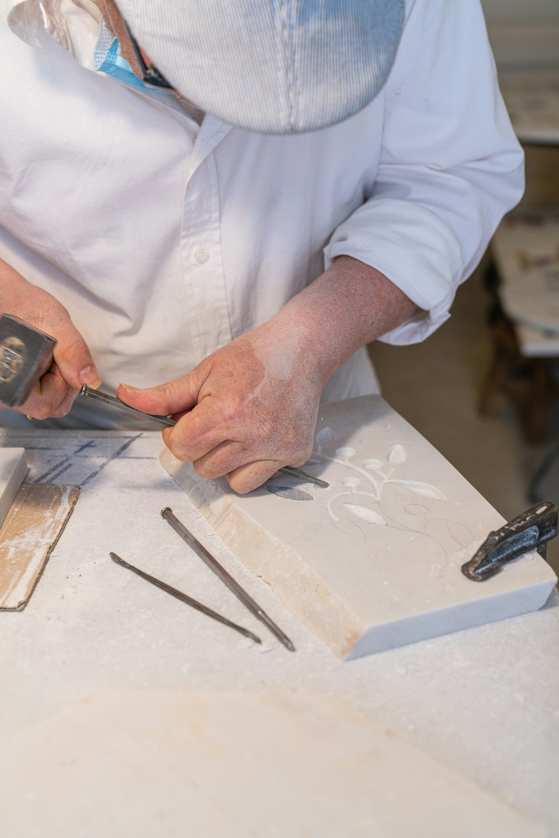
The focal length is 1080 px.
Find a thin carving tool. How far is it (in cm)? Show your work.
Location: (174, 422)
Edges: (81, 389), (327, 486)
Size in pixels = sqrt((327 - 81)^2 + (486 - 389)^2) = 264 px
Physical size: about 22.2 cm
Depth = focal length * physical size / size in pixels = 1080 * 22.2 / 264 = 90.8 cm
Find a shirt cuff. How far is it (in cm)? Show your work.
Location: (404, 258)
Edges: (364, 204), (448, 318)
Size in pixels = sqrt((448 - 364)^2 + (318 - 204)^2) = 142 px
Physical size: about 12.8 cm
Depth = focal length * physical size / size in pixels = 1080 * 12.8 / 142 = 97.4 cm
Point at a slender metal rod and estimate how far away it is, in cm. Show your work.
Location: (184, 598)
Edges: (109, 555), (260, 642)
Size in pixels = sqrt((260 - 109)^2 + (642 - 555)^2) = 174 px
Physical size: about 13.3 cm
Depth = focal length * physical size / size in pixels = 1080 * 13.3 / 174 = 82.6 cm
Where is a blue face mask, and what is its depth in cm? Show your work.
Location: (115, 60)
Edges: (97, 38), (159, 92)
Size in pixels = sqrt((159 - 97)^2 + (92 - 38)^2) = 82 px
Physical size: about 6.4 cm
Depth = focal length * physical size / size in pixels = 1080 * 6.4 / 82 = 84.3 cm
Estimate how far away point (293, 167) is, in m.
0.97
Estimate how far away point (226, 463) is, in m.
0.88
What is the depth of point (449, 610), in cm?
79.1
